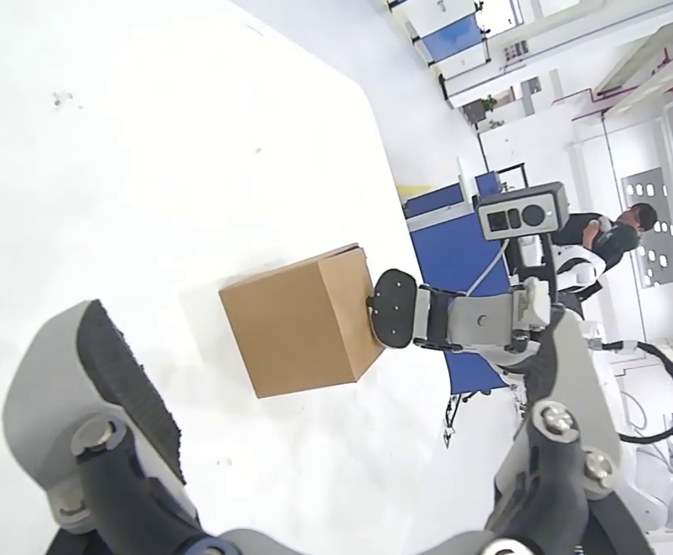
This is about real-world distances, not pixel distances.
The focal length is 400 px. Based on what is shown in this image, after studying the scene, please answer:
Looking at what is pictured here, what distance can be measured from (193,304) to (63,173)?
0.320 feet

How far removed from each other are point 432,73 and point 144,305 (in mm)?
6461

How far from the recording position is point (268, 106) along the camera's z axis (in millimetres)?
410

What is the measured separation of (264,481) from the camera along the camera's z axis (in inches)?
10.61

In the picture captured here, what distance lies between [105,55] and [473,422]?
4.09m

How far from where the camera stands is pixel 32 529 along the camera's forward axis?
0.490 ft

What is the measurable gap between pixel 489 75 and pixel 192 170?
20.811 feet

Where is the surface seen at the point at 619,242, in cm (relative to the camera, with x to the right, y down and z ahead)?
(169.6, -21.4, 229.6)

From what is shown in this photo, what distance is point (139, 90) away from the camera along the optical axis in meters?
0.26

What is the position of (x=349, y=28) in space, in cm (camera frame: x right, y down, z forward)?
(10.6, -207.0, 342.9)

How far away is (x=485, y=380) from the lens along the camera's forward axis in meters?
1.34

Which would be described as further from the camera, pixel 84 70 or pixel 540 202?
pixel 540 202

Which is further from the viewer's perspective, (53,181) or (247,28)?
(247,28)

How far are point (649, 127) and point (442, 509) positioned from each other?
6.65m

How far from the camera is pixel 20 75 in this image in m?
0.20

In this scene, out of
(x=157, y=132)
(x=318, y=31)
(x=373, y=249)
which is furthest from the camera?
(x=318, y=31)

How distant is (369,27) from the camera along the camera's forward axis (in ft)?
13.04

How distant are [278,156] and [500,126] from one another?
7.32m

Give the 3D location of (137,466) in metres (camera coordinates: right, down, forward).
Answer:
(-0.035, 0.033, 0.069)

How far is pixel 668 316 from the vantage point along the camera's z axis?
5.79 meters

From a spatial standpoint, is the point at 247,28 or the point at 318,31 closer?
the point at 247,28

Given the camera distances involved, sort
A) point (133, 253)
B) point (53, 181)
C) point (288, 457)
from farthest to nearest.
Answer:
point (288, 457)
point (133, 253)
point (53, 181)

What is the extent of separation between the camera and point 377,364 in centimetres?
48.8
